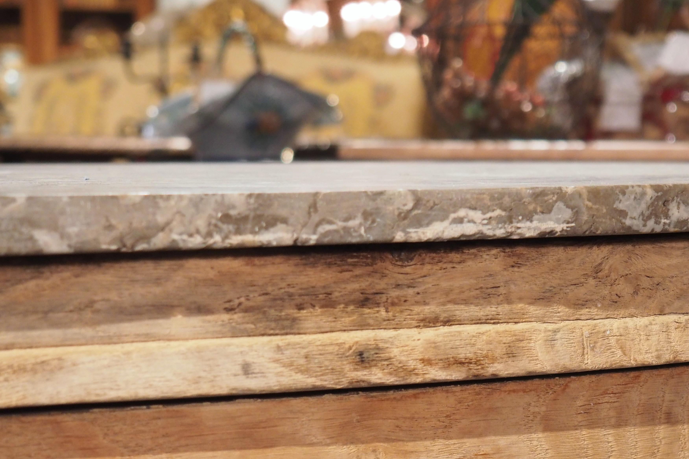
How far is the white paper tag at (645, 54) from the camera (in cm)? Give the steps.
Edge pixels: (631, 46), (663, 46)
Physical span ≈ 4.6 cm
Span in the image = 663 - 631 = 32 px
Focal length ≈ 2470 px
Distance from the camera = focal length × physical span / span in the image = 2470 × 4.6 / 32 = 355.1 cm
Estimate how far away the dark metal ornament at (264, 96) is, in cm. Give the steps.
Edge pixels: (230, 23), (337, 122)
Physical span ≈ 17.7 cm
Span in the image = √((337 - 230)² + (122 - 23)²) = 146 px
Distance from the camera = focal length × physical span / span in the image = 2470 × 17.7 / 146 = 299.4 cm
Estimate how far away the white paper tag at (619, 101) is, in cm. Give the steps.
Edge pixels: (620, 62), (617, 132)
Physical span ≈ 9.8 cm
Span in the image = √((620 - 617)² + (132 - 62)²) = 70 px
Distance from the camera = focal length × physical span / span in the image = 2470 × 9.8 / 70 = 345.8 cm
